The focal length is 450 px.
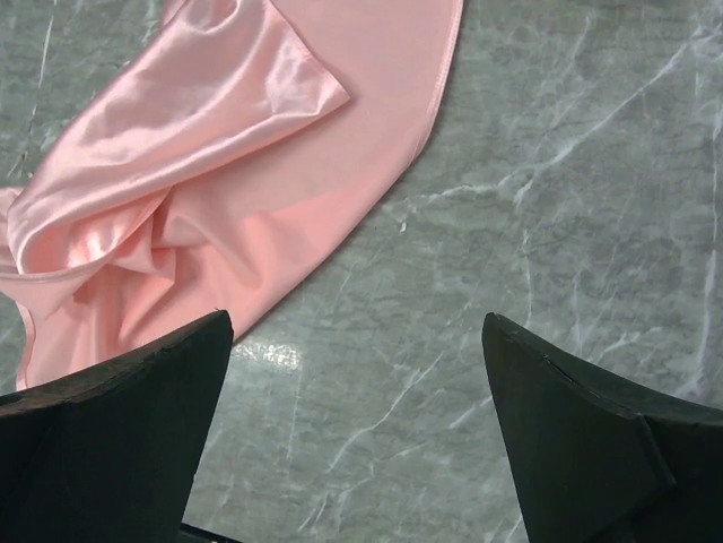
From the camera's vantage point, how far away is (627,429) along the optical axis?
0.065 metres

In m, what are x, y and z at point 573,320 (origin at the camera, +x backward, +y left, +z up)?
(-0.325, -0.149, -0.038)

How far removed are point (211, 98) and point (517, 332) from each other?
1.001 feet

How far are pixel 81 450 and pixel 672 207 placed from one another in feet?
1.202

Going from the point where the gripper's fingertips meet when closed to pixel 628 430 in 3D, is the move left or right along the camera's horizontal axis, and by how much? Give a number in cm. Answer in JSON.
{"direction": "right", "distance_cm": 4.4}

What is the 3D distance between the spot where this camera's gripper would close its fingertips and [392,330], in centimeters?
19.7

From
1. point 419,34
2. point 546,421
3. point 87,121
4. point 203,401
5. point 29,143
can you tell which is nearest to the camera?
point 546,421

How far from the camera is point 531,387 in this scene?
0.344 ft

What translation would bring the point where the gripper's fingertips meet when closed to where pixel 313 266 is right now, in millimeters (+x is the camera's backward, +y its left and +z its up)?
(-200, 39, 21)

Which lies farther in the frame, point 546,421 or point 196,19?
point 196,19

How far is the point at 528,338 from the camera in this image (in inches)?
4.59

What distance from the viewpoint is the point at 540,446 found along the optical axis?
0.326 feet

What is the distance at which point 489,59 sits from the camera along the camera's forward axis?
0.331 m

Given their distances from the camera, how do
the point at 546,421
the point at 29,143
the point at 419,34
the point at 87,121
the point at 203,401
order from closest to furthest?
1. the point at 546,421
2. the point at 203,401
3. the point at 87,121
4. the point at 419,34
5. the point at 29,143

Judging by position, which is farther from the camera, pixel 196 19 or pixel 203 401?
pixel 196 19

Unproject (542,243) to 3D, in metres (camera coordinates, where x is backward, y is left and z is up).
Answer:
(-0.327, -0.128, 0.019)

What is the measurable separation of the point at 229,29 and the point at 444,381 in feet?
1.027

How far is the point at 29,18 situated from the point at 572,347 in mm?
526

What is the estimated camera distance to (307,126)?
35.0 centimetres

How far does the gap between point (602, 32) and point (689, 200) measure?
0.450ft

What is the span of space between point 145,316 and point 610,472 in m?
0.377

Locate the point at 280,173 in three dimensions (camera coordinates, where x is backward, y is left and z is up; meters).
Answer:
(-0.353, 0.071, 0.076)

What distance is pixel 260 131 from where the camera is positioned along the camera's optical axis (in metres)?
0.331

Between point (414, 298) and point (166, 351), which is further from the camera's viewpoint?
point (414, 298)

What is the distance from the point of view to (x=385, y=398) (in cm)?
34.4

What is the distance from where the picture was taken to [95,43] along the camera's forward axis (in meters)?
0.375

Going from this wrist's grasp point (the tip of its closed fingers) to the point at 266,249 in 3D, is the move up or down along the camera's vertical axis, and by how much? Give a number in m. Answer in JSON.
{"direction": "up", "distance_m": 0.034}
